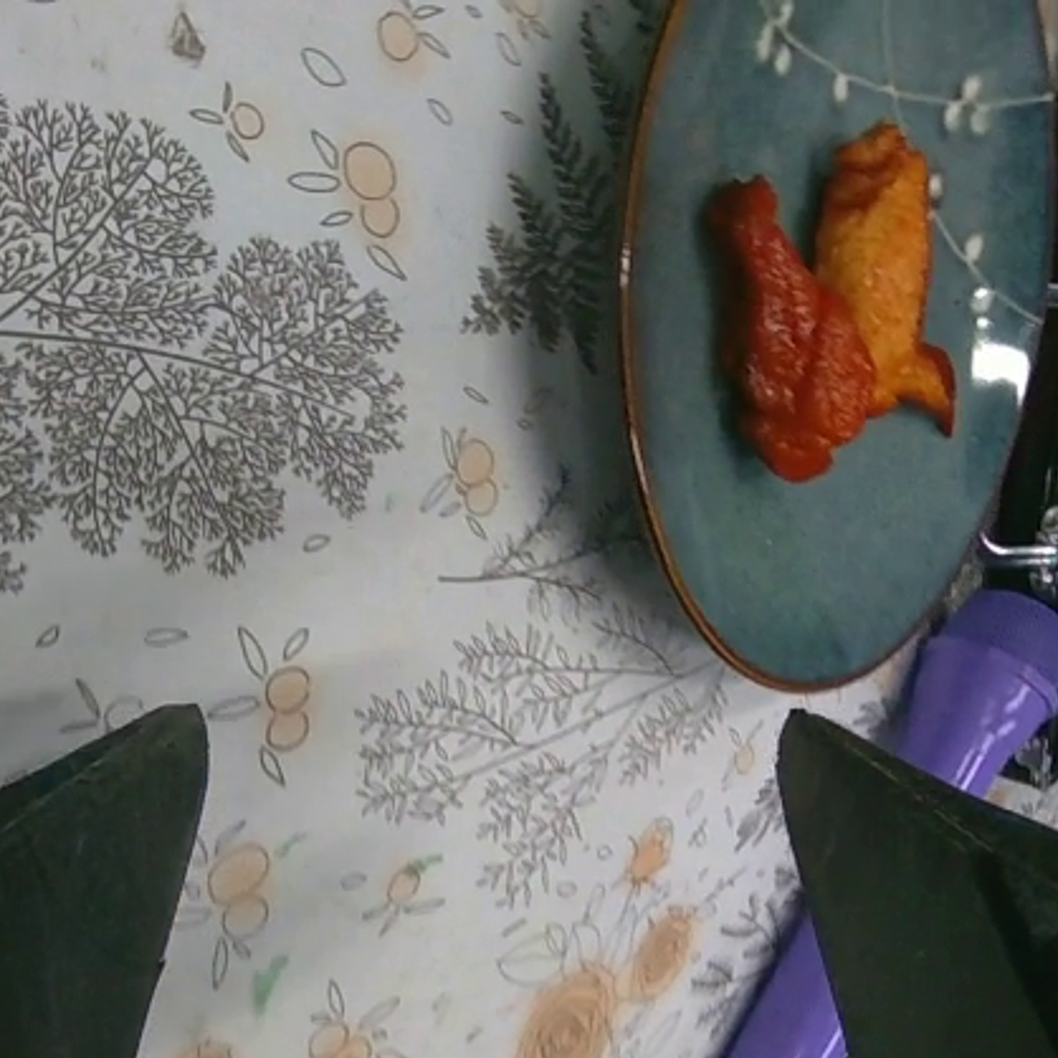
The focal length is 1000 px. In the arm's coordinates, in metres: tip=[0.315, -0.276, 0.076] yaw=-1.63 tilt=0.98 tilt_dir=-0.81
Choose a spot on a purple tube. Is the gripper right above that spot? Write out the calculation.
Purple tube: pixel (990, 672)
Spot straight below the gripper: (287, 664)
Error right in the picture ≈ 0.260 m
Error up in the picture ≈ -0.046 m
Picture right, in the arm's axes = (cos(yaw), sin(yaw)) = (cos(-1.63), sin(-1.63)) = (-0.059, -0.998)
Picture up, in the arm's axes = (-sin(yaw), cos(yaw)) = (0.998, -0.059)
Move = error right × picture right + error up × picture up = 0.260 × (-0.059, -0.998) + (-0.046) × (0.998, -0.059) = (-0.061, -0.257) m
Target = tip + move = (0.315, -0.276) + (-0.061, -0.257) = (0.254, -0.533) m
Length of the move = √((-0.061)² + (-0.257)²) = 0.264 m
Lined up (within 0.02 m)? 0.264 ≥ 0.02, so no
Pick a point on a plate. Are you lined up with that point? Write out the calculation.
Plate: pixel (806, 580)
Spot straight below the gripper: (287, 664)
Error right in the picture ≈ 0.156 m
Error up in the picture ≈ -0.002 m
Picture right, in the arm's axes = (cos(yaw), sin(yaw)) = (cos(-1.63), sin(-1.63)) = (-0.059, -0.998)
Picture up, in the arm's axes = (-sin(yaw), cos(yaw)) = (0.998, -0.059)
Move = error right × picture right + error up × picture up = 0.156 × (-0.059, -0.998) + (-0.002) × (0.998, -0.059) = (-0.011, -0.156) m
Target = tip + move = (0.315, -0.276) + (-0.011, -0.156) = (0.304, -0.432) m
Length of the move = √((-0.011)² + (-0.156)²) = 0.156 m
Lined up (within 0.02 m)? 0.156 ≥ 0.02, so no
